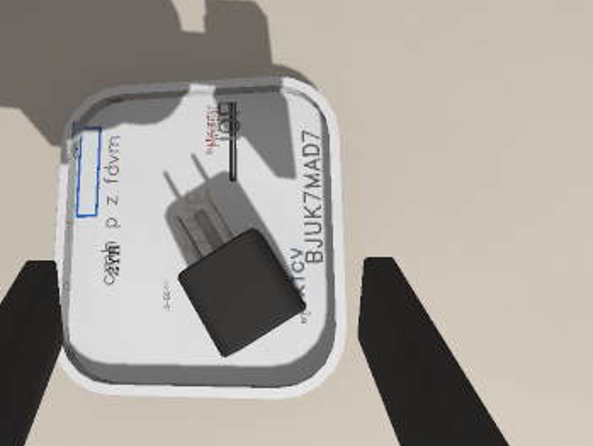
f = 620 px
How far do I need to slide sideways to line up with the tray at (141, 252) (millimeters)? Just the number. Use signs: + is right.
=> -27
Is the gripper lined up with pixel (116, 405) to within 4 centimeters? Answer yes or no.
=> No
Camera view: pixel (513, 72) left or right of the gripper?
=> right
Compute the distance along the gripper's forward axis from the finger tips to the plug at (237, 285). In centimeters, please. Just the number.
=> 3.9
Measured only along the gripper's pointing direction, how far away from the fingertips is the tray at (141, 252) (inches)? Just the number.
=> 3.1
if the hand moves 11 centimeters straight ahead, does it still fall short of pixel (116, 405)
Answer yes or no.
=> No
